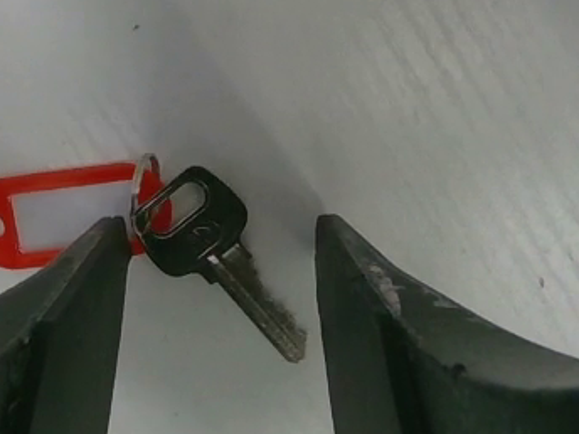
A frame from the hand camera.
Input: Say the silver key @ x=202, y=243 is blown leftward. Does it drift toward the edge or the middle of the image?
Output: the edge
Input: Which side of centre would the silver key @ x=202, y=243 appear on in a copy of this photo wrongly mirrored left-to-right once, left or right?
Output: right
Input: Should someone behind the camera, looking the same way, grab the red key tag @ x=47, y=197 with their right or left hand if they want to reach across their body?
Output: right
